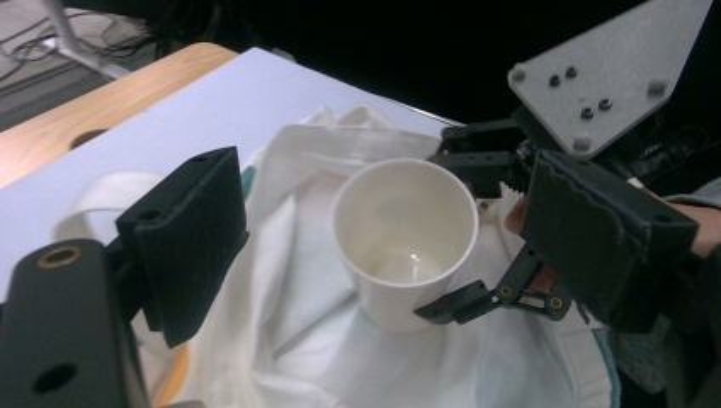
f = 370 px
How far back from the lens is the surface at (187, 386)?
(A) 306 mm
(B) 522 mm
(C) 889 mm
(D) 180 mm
D
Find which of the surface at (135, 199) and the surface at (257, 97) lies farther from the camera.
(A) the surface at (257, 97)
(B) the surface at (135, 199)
A
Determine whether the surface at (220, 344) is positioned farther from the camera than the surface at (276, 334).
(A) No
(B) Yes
A
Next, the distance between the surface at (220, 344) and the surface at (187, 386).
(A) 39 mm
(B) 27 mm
B
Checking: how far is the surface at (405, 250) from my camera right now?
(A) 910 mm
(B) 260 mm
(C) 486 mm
B
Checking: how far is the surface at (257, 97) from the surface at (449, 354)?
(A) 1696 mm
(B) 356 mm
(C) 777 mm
B
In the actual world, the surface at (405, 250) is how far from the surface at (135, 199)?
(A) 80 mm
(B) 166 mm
B
